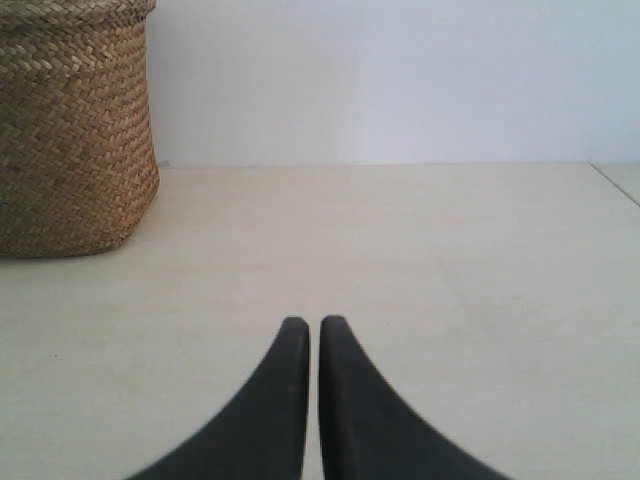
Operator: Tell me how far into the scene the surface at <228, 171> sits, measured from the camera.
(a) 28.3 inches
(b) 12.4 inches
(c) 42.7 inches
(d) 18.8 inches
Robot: (a)
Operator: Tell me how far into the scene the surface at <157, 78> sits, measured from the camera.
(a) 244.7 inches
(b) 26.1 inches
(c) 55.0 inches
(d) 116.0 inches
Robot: (b)
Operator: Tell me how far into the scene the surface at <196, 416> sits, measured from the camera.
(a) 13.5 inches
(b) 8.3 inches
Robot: (a)
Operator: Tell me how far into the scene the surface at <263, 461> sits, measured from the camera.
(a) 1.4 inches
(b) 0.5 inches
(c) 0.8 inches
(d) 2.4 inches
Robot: (d)
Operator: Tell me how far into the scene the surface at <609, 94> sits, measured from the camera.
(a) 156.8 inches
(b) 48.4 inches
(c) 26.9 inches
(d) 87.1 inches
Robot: (c)
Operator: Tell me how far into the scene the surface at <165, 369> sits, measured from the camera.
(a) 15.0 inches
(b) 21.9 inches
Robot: (a)
